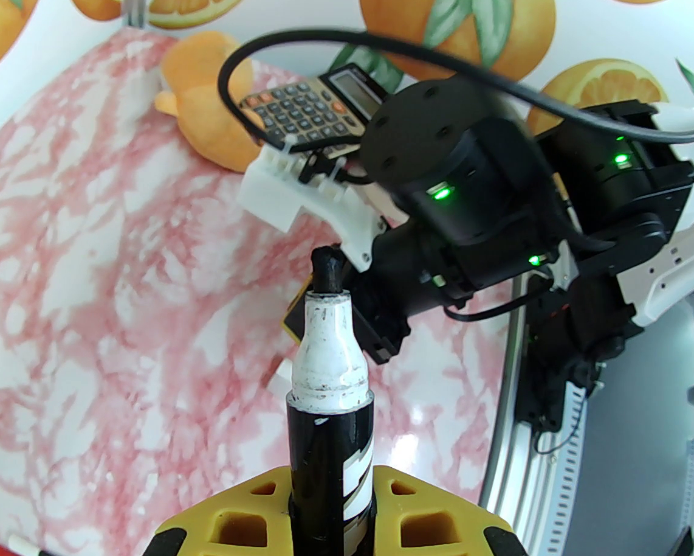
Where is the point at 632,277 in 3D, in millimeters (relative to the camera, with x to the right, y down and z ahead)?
(253, -1, 294)

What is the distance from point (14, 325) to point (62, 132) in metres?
0.25

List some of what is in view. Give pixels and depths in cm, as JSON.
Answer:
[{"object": "black-barrelled marker pen", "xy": [327, 448], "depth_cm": 6.3}]

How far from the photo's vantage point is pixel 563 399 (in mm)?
408

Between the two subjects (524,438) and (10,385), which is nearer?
(10,385)

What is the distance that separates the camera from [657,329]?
55.1 centimetres

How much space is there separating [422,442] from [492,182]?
0.27 metres

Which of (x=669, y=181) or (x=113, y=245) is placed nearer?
(x=669, y=181)

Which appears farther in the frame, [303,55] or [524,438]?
[303,55]

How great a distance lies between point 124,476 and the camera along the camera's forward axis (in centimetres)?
25.7

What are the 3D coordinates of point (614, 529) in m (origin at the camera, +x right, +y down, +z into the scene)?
(0.346, 0.319, 0.350)

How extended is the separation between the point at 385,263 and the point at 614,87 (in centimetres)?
48.8

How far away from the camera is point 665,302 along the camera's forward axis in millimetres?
274

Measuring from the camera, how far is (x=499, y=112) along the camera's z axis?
0.444 ft

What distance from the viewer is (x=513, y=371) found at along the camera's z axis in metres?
0.42

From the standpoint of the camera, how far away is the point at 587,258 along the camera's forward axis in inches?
6.90

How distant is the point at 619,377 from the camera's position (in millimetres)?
467

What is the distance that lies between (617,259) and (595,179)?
44 millimetres
